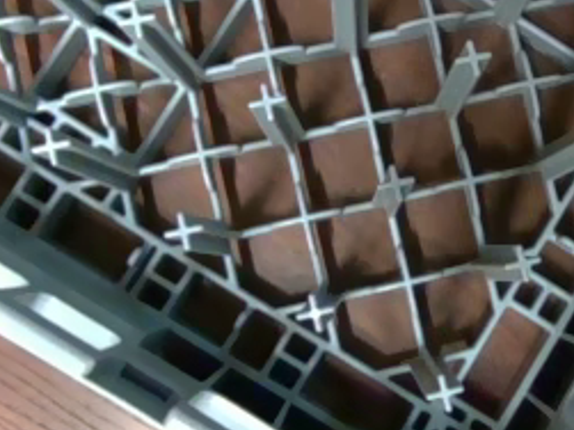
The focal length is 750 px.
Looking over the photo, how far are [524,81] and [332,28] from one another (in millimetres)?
96

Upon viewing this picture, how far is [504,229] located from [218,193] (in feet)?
0.438

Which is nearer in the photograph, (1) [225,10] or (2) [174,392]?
(2) [174,392]

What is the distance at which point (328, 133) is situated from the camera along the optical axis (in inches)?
13.71

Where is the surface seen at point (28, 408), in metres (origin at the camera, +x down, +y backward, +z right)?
(0.087, -0.358, -0.114)

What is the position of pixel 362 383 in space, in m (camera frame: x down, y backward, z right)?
(0.077, -0.339, 0.035)

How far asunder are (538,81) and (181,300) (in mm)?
193

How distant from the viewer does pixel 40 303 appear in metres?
0.285

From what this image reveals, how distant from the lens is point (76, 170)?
1.111ft

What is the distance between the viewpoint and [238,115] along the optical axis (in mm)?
358

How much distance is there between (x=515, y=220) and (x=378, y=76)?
9.4cm

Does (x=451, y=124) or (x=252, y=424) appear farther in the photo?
(x=451, y=124)

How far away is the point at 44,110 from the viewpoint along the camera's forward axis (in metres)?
0.354

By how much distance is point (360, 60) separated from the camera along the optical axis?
350 millimetres

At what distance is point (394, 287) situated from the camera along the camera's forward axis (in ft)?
1.108

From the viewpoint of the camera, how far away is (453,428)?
0.327 m

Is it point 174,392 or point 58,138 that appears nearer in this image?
point 174,392

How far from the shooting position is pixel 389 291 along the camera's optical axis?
34.1cm

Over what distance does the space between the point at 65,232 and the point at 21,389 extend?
0.073 metres

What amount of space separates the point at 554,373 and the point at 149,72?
0.232 metres

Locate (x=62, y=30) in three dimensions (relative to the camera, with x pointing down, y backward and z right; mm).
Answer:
(-84, -366, -100)
